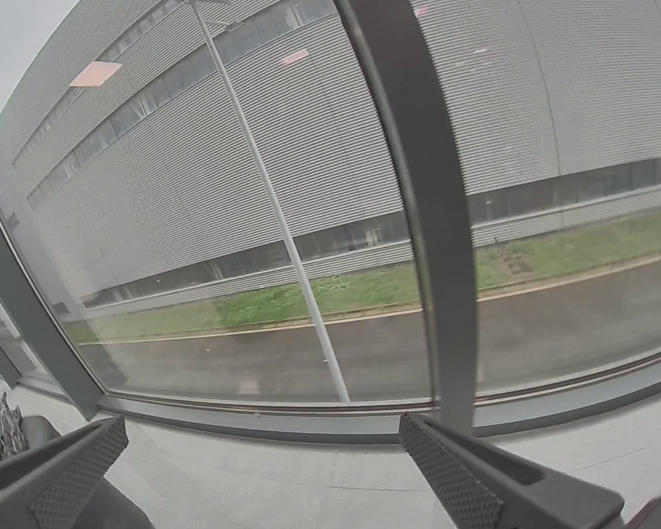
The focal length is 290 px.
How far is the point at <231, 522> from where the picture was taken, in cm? roughly 53.1 cm
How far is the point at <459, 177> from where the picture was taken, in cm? roughly 32.4 cm
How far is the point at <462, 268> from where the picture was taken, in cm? roughly 37.1 cm
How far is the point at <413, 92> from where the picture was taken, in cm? roughly 28.9 cm
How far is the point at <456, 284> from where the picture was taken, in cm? roughly 38.2 cm
